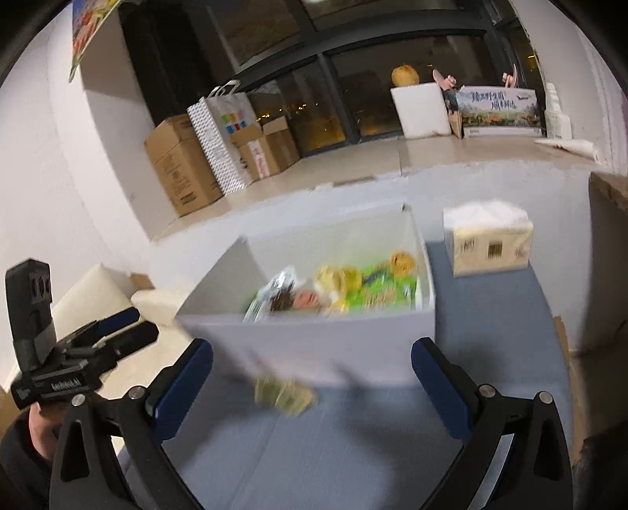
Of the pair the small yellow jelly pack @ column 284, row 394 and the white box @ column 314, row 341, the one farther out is the small yellow jelly pack.
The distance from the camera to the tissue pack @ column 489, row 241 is 263 millimeters.
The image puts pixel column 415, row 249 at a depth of 334 millimeters.
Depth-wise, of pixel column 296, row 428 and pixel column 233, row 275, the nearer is pixel column 296, row 428.
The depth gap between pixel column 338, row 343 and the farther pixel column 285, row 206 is 332 millimeters.
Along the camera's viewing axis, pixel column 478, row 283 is 288 millimeters out.
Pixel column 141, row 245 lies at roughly 859 millimeters from the camera.
